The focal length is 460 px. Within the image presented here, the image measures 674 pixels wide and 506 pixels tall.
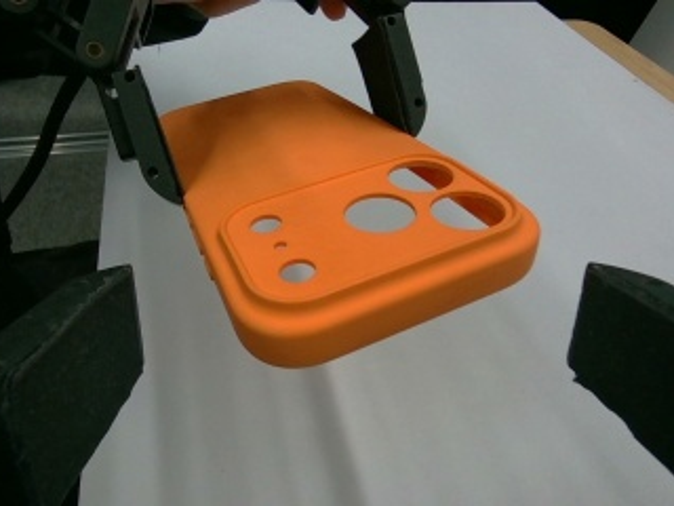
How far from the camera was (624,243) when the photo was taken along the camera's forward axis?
11.96 inches

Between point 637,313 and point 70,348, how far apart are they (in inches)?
3.62

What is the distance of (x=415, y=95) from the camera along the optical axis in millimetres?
152

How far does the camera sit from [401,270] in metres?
0.094

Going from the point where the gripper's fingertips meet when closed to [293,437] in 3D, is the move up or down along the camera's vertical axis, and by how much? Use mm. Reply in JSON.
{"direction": "down", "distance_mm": 72}

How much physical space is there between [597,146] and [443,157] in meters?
0.315

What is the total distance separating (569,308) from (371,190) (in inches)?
7.56

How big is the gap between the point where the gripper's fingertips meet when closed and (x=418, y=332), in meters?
0.136

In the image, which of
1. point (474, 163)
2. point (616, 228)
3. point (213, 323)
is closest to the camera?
point (213, 323)

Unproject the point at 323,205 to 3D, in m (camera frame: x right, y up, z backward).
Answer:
(-0.004, 0.012, -0.115)

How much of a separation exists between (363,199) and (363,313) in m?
0.038

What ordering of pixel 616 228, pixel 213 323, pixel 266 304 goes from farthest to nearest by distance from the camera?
pixel 616 228 > pixel 213 323 > pixel 266 304

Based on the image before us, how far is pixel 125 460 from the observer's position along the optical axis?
0.584 feet

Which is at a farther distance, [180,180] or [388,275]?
[180,180]

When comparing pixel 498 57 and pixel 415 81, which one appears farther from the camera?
pixel 498 57

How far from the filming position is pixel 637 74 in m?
0.519

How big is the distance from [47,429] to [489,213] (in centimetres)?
10.1

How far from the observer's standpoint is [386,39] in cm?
14.8

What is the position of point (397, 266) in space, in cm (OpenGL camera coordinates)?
(1.2, -0.3, -9.4)

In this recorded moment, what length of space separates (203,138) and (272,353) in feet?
0.321

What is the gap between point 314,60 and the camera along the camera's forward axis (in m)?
0.423

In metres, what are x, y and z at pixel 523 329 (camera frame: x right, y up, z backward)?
(0.098, -0.041, -0.247)

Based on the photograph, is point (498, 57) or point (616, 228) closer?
point (616, 228)

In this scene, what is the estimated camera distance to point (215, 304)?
0.233 m

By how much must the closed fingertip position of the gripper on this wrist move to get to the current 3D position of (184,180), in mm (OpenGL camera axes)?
(-49, 28, -23)

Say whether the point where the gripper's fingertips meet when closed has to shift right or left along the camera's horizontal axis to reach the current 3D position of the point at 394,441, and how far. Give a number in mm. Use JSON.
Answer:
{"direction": "right", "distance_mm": 22}

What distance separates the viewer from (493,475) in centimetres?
19.4
